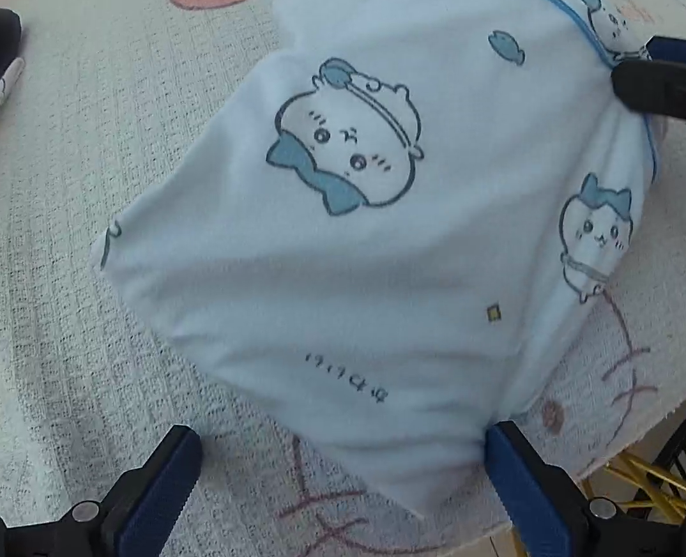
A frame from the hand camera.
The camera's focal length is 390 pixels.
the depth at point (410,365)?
About 10.9 cm.
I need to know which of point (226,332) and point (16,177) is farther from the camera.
Point (16,177).
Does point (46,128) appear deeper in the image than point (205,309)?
Yes.
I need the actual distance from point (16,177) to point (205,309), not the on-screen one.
About 13.8 cm.
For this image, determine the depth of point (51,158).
About 14.2 cm.
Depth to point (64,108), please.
About 14.9 cm.
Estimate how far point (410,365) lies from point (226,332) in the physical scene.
About 5.3 cm.
